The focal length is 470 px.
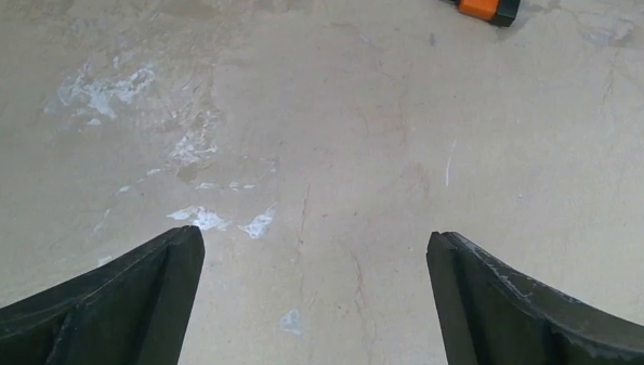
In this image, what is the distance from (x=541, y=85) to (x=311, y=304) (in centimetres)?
24.4

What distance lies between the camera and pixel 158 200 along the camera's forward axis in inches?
12.92

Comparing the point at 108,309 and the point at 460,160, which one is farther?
the point at 460,160

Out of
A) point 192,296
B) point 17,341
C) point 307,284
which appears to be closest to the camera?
point 17,341

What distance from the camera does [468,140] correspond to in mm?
347

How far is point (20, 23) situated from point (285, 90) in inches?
7.77

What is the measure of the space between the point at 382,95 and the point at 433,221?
0.329ft

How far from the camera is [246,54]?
1.130ft

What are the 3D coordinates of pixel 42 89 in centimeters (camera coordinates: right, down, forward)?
(-19.8, -6.6, 33.3)

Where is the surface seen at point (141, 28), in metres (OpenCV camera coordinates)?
(-0.133, -0.113, 0.342)

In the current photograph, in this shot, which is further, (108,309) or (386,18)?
(386,18)

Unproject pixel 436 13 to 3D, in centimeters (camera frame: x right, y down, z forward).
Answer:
(9.1, -13.3, 35.8)

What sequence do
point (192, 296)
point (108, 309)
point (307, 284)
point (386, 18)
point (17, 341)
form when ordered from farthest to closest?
point (386, 18) > point (307, 284) > point (192, 296) > point (108, 309) > point (17, 341)

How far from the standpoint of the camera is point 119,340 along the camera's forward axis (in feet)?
0.313

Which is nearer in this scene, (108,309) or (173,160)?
(108,309)

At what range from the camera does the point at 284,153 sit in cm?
33.7

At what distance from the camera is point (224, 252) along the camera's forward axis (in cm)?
32.6

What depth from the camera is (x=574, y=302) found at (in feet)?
0.288

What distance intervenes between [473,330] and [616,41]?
0.364 metres

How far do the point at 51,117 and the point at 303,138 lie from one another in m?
0.178

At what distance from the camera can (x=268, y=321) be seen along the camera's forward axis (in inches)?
12.71

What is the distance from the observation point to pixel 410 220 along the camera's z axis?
1.106 feet

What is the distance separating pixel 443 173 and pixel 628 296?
16.6cm
